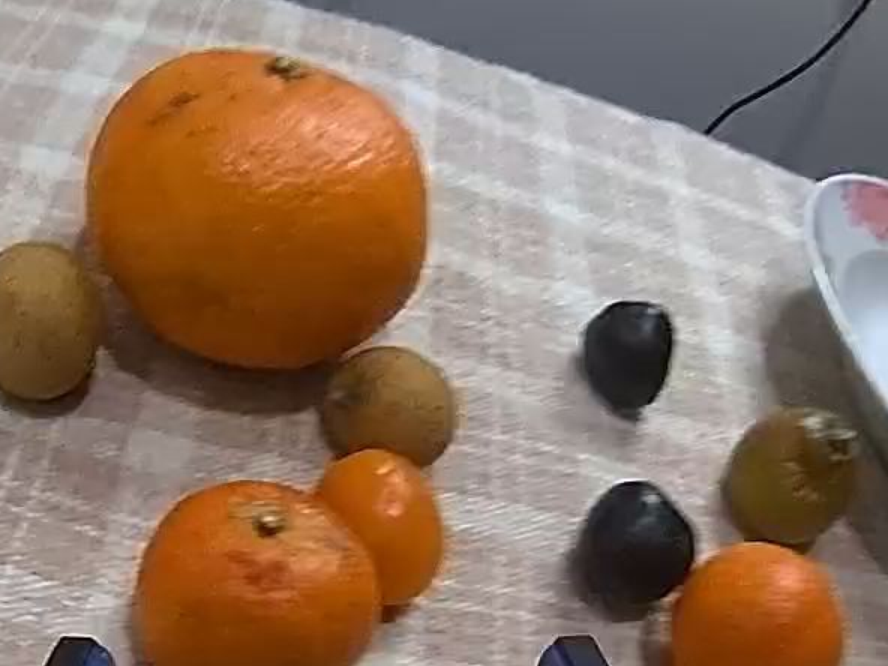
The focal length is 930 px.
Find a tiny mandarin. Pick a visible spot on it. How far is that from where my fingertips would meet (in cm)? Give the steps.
Where the fingertips would meet: at (329, 659), depth ≈ 13.1 cm
Tiny mandarin: at (386, 500), depth ≈ 16.4 cm
Ahead = object depth - fingertip depth = 16.4 - 13.1 = 3.3 cm
Right of the fingertips ≈ 1.0 cm
Down from the fingertips ≈ -2.0 cm
Straight-line distance = sqrt(ahead^2 + right^2 + down^2) = sqrt(3.3^2 + 1.0^2 + (-2.0)^2) = 4.0 cm
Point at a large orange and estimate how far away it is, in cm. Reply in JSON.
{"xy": [252, 182], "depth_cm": 16.3}
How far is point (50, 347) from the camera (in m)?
0.166
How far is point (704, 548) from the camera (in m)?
0.203
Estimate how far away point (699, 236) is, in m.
0.286
